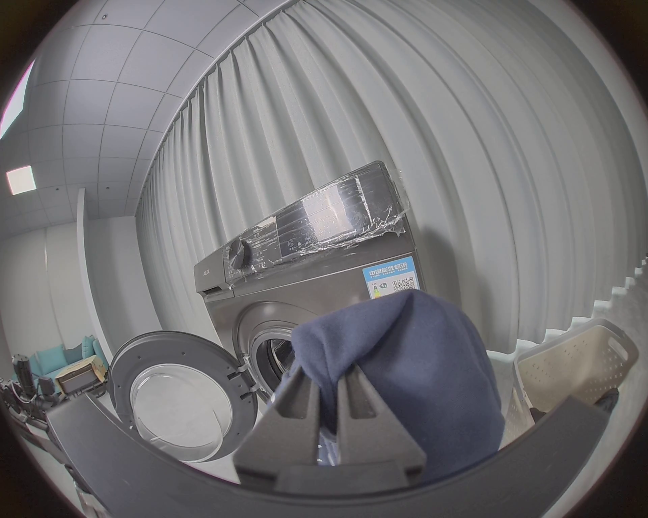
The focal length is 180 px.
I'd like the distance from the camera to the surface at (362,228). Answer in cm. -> 21.0 centimetres
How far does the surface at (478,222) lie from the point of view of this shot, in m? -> 0.570 metres
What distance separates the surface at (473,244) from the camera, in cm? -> 61.3 centimetres
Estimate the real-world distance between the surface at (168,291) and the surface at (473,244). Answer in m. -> 3.192 metres
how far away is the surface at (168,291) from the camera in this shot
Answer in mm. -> 1955 millimetres
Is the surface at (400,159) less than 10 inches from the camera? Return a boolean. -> False
